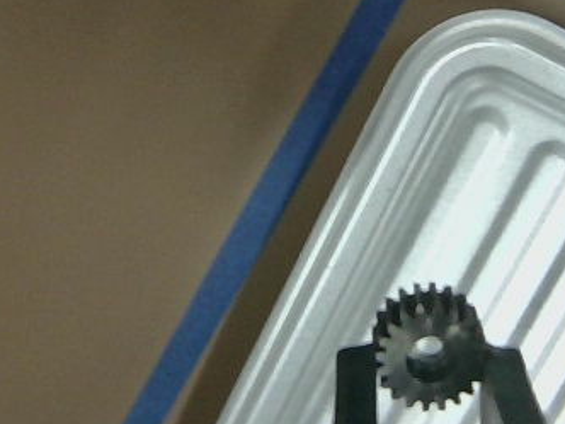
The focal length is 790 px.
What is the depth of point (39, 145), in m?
0.211
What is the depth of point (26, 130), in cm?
21.0
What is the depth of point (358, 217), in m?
0.211
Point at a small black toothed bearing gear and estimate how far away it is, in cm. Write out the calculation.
Pixel: (428, 331)
Endpoints: (429, 285), (429, 404)
Apparent size = 404 − 285 = 119 px
Real size ≈ 2.4 cm
Distance = focal length × real size / apparent size = 790 × 2.4 / 119 = 15.9 cm
